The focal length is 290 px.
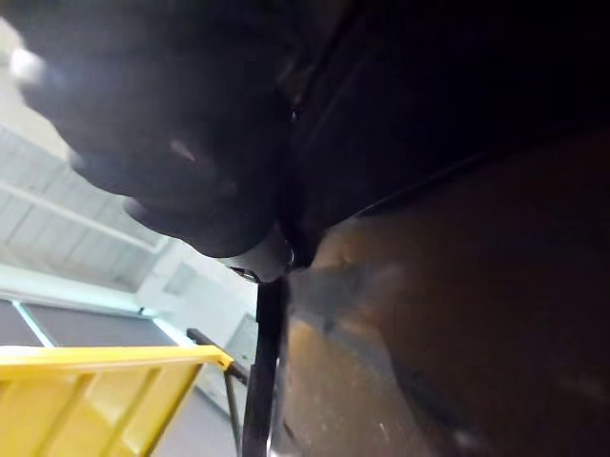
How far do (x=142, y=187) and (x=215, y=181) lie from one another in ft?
0.054

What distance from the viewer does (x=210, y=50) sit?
0.054m

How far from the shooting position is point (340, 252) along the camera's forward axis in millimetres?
73

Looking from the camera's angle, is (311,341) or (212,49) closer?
(212,49)

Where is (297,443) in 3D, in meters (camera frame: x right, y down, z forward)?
(0.000, 0.059, 0.082)

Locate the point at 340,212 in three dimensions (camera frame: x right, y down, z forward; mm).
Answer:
(11, -7, 72)

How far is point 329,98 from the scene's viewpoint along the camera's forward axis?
91mm

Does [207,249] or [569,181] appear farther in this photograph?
[207,249]

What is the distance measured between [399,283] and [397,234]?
0.034 feet

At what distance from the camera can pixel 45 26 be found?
0.047 m

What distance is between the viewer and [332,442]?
0.238ft

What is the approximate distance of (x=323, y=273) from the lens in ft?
0.262

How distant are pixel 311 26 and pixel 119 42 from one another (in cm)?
3.6

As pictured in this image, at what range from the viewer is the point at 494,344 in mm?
57

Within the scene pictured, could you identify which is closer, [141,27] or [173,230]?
[141,27]

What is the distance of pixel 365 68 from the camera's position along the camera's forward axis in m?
0.070

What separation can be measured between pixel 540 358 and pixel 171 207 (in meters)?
0.084

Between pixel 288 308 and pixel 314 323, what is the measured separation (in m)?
0.014

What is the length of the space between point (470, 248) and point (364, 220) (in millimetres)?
22

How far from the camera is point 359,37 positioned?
0.223 feet

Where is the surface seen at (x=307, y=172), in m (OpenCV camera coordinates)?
(0.003, -0.018, 0.078)
